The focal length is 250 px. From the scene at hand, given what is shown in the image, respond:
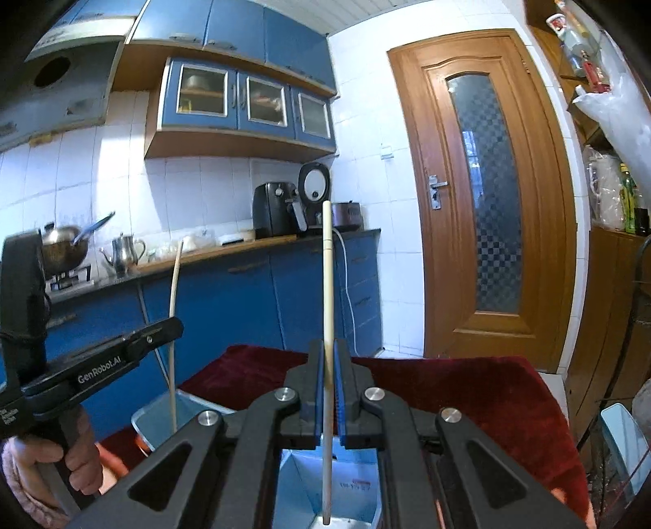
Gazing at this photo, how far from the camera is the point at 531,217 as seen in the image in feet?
2.824

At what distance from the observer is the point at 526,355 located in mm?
972

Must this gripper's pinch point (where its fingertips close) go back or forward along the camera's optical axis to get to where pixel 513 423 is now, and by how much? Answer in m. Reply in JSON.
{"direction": "forward", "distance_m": 0.061}

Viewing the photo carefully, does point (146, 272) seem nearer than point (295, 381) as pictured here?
No

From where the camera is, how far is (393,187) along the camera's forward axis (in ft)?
4.283

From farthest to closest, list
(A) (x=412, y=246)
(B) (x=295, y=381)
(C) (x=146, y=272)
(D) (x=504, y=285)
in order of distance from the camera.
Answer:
(A) (x=412, y=246) > (D) (x=504, y=285) > (C) (x=146, y=272) > (B) (x=295, y=381)

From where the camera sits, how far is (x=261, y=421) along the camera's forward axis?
0.064 metres

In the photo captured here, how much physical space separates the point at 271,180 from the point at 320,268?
2.446 feet

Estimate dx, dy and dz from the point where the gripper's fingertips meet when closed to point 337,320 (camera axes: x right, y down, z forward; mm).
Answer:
(54, 148, 1072)

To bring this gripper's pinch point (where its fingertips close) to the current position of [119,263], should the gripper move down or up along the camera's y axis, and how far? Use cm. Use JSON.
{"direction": "up", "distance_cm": 11.4}

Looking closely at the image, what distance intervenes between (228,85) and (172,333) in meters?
1.211

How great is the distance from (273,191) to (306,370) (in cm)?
113.4

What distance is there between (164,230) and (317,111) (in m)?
1.128

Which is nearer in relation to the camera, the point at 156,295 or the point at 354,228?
the point at 156,295

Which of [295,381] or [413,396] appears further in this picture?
[413,396]

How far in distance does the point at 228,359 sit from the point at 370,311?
108.9 centimetres

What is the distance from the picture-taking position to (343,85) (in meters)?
1.282

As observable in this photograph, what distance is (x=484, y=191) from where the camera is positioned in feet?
3.217

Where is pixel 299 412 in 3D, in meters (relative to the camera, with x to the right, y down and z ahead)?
(-0.009, 0.043, 0.074)

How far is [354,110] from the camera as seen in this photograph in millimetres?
1301

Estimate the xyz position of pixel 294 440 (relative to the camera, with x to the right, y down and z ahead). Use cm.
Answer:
(-1.0, 4.8, 6.5)

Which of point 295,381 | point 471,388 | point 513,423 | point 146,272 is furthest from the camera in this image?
point 146,272

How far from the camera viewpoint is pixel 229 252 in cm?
72.9

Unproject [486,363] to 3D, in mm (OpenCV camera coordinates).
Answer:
(254, 129, 322)

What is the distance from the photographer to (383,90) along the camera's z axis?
1.139 meters

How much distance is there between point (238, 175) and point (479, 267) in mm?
1392

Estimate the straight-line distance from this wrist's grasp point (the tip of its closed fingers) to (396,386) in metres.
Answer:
0.244
